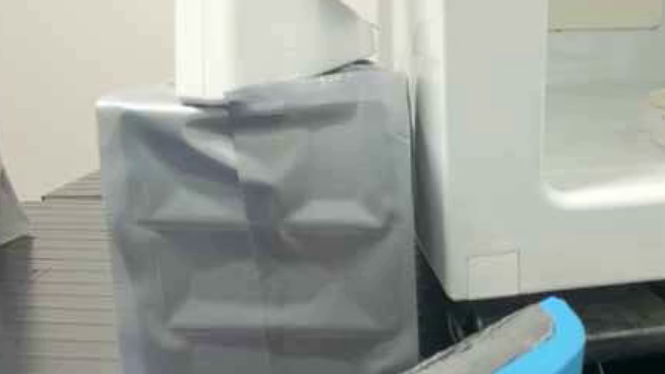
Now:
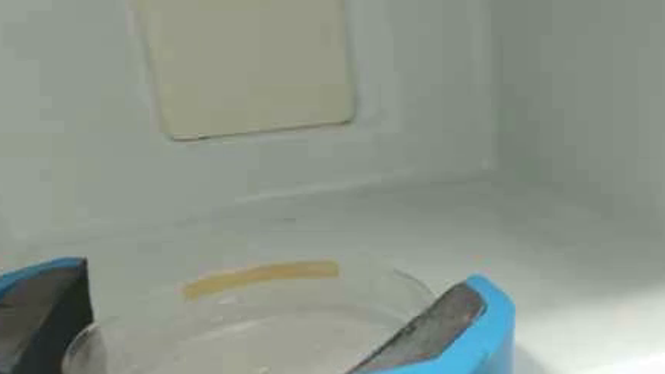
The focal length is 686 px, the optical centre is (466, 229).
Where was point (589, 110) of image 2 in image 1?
out of view
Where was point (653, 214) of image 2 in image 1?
out of view
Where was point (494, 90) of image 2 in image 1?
out of view
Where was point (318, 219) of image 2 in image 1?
[637, 92]
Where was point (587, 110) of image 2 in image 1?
out of view
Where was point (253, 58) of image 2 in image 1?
out of view
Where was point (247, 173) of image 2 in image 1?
[578, 59]
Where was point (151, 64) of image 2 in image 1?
out of view
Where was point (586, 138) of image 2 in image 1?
out of view
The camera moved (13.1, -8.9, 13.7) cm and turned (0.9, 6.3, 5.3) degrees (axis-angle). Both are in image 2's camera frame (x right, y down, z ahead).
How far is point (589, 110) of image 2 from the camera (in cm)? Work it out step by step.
Same point in image 1: out of view, so can't triangulate
Estimated depth ≈ 31.1 cm
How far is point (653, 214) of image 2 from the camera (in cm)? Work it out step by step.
Same point in image 1: out of view, so can't triangulate
Estimated depth ≈ 27.6 cm
